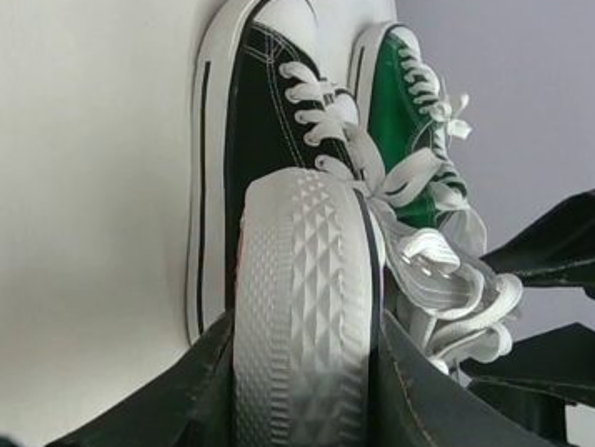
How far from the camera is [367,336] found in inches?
4.65

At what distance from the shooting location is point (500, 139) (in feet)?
2.581

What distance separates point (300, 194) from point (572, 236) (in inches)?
8.11

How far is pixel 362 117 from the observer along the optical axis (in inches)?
22.63

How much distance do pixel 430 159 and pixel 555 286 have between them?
9.9 centimetres

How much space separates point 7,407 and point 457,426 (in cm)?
20.8

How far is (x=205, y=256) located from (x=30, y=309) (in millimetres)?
110

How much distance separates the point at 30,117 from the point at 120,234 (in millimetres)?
68

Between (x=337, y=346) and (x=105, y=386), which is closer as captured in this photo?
(x=337, y=346)

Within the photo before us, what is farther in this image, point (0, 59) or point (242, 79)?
point (242, 79)

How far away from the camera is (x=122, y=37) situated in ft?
1.066

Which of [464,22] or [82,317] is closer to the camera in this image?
[82,317]

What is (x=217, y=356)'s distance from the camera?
0.111m

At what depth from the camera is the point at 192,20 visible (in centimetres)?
38.4

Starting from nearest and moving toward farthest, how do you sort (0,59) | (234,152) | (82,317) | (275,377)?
(275,377)
(0,59)
(82,317)
(234,152)

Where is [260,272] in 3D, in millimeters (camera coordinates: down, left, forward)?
(9, 7, 123)

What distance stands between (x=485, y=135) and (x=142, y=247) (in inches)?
22.67

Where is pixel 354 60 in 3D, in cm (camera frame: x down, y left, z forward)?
(-15.3, -5.4, 62.1)

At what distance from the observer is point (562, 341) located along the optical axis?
330 millimetres

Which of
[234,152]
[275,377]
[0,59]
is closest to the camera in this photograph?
[275,377]

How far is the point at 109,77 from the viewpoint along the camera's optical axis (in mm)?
313

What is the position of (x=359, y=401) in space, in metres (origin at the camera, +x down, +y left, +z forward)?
(0.032, -0.011, 0.117)

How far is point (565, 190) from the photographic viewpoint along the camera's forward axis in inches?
29.69
